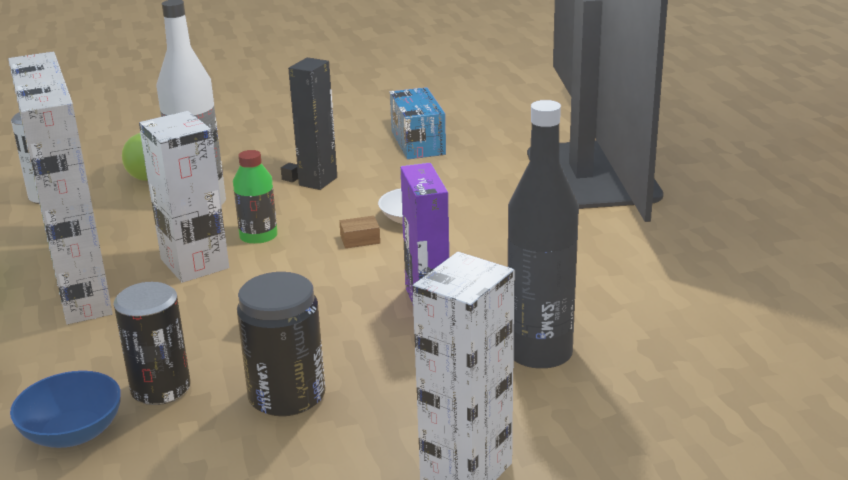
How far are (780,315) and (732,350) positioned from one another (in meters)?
0.103

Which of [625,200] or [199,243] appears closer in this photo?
[199,243]

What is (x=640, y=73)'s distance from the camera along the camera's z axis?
4.498 feet

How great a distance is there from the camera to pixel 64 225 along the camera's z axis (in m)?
1.303

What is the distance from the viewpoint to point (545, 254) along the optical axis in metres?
1.180

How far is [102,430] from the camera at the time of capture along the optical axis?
1143mm

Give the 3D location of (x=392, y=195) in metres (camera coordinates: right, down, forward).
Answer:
(-0.045, -0.064, 1.603)

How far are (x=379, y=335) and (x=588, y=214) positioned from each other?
0.415 meters

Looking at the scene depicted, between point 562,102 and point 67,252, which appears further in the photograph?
point 562,102

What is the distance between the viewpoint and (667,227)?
5.044ft

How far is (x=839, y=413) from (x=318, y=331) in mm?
553

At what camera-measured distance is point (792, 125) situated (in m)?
1.840

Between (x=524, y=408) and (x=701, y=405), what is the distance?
7.41 inches

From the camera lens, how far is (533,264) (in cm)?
118.8

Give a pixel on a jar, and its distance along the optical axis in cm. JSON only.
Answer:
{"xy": [281, 343], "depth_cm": 113.5}

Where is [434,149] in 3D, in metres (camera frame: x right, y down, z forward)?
(0.017, -0.144, 1.766)

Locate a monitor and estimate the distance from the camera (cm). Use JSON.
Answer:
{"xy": [611, 98], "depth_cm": 152.4}

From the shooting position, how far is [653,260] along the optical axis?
1.458m

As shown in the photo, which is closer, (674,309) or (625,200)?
(674,309)
